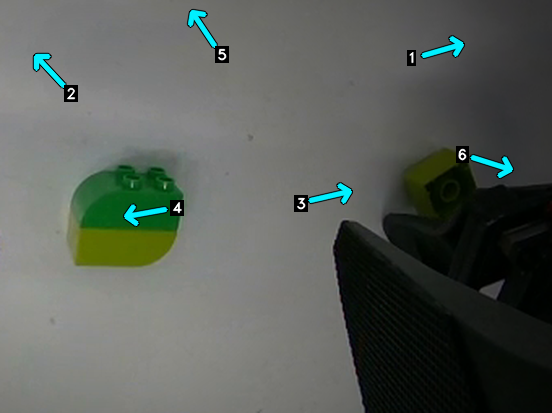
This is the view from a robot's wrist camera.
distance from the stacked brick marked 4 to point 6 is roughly 25.4 cm
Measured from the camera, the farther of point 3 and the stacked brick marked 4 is point 3.
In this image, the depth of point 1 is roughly 37.3 cm.
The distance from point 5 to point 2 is 7.8 cm.
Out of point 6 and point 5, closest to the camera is point 5.
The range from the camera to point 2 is 27.7 cm.
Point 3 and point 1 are 10.6 cm apart.
